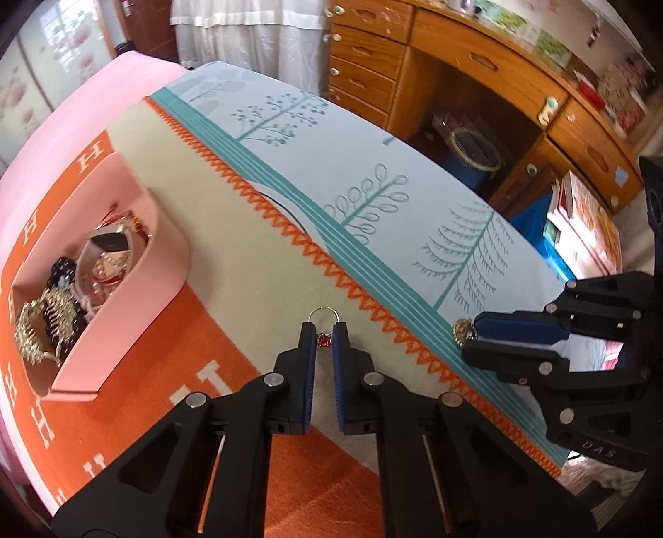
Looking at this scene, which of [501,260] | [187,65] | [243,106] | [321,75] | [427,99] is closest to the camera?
[501,260]

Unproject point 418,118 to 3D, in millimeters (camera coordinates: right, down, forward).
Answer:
(450, -687, 1039)

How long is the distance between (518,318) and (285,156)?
20.1 centimetres

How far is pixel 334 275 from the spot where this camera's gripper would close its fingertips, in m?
0.035

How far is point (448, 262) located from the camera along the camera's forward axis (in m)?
0.161

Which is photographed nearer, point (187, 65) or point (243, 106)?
point (243, 106)

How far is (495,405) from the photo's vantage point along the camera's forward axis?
4.73 inches

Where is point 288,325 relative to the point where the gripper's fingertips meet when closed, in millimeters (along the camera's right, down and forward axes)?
(-21, 2, 11)

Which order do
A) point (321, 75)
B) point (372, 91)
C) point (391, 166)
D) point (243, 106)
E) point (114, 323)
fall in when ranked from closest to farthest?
point (114, 323), point (391, 166), point (243, 106), point (372, 91), point (321, 75)

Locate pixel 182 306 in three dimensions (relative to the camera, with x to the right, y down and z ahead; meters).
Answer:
(-0.092, 0.030, 0.143)

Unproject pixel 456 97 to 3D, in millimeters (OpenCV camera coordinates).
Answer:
(601, -748, 876)

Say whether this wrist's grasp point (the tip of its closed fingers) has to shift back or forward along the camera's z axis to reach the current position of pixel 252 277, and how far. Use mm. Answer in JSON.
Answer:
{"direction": "forward", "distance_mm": 22}

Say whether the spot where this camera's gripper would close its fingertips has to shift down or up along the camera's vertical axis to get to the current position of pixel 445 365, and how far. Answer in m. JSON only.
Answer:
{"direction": "down", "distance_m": 0.029}

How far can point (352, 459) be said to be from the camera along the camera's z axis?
0.363 feet

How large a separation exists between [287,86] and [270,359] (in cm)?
28.2

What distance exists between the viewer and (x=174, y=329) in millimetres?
137

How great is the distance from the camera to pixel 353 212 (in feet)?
0.571

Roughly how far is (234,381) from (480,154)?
41.51 inches

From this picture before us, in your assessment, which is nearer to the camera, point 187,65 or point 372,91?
point 372,91

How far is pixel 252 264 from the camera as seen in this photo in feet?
0.512

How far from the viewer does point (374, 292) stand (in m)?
0.152

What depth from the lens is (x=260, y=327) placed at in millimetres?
141

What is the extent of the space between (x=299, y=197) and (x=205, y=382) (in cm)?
13.8

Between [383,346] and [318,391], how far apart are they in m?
0.045

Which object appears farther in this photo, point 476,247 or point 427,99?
point 427,99

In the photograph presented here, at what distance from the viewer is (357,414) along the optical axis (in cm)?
6.8

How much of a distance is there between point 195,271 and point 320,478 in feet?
0.495
